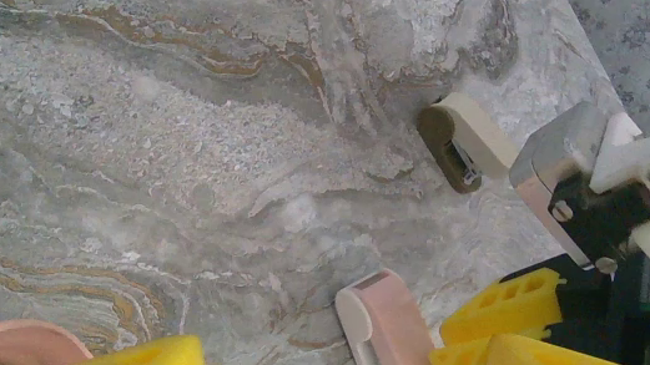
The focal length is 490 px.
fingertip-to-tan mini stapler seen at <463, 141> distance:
232 millimetres
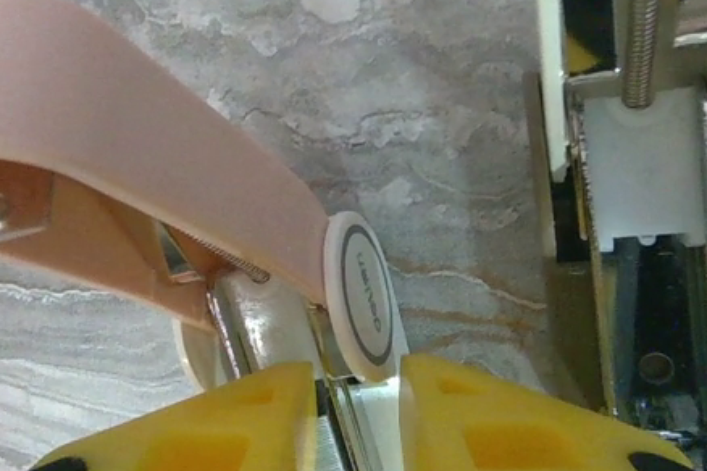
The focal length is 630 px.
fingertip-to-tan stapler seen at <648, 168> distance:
51 millimetres
